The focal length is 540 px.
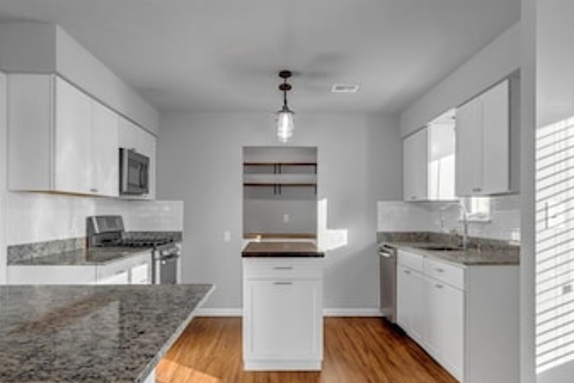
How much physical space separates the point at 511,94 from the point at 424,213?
285cm

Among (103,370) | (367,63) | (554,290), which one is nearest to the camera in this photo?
(103,370)

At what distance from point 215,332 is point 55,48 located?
315cm

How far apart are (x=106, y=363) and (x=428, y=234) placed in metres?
5.73

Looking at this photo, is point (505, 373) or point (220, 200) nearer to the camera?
point (505, 373)

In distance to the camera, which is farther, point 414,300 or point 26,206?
point 414,300

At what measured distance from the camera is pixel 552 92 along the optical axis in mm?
2404

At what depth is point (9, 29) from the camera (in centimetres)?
355

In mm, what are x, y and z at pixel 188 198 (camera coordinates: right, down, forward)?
(-1180, 94, 6488)

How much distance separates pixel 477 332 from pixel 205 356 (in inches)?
88.9

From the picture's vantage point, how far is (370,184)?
6.57 metres

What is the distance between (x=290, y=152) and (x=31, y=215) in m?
4.40

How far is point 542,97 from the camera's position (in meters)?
2.40

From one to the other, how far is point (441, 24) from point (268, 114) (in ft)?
10.4

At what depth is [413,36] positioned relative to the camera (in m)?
3.84

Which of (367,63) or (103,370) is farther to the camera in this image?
(367,63)

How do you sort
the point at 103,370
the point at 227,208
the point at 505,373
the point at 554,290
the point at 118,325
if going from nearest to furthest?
the point at 103,370
the point at 118,325
the point at 554,290
the point at 505,373
the point at 227,208

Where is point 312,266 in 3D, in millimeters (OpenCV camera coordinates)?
(199, 592, 4213)

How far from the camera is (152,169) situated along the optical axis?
244 inches

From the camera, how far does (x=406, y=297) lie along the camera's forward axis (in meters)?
5.21

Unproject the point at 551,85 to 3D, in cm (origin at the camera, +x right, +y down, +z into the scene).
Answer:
(114, -45, 240)

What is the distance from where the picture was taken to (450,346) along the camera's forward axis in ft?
12.8

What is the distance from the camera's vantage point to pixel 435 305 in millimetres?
4275
